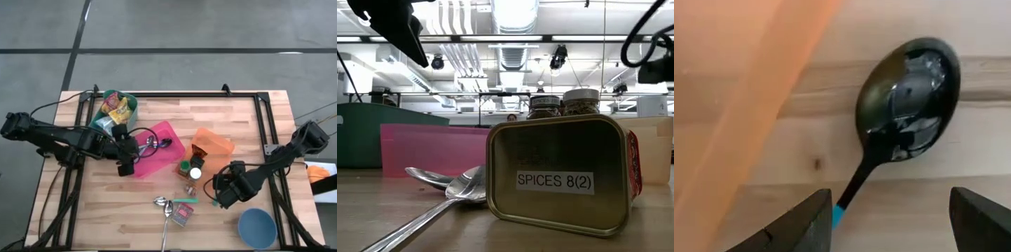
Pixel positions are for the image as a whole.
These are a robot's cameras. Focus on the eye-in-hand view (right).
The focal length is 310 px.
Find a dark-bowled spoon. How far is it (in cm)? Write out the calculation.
Position in the image: (903, 93)
Edge pixels: (856, 103), (911, 158)
Apparent size = sqrt((911 - 856)^2 + (158 - 103)^2) = 78 px
True size: about 3.5 cm
Depth = focal length * true size / apparent size = 310 * 3.5 / 78 = 13.9 cm
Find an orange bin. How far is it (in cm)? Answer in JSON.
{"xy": [708, 98], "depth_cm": 14.9}
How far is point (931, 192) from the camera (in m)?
0.155
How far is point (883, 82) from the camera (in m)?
0.135
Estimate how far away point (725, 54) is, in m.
0.148
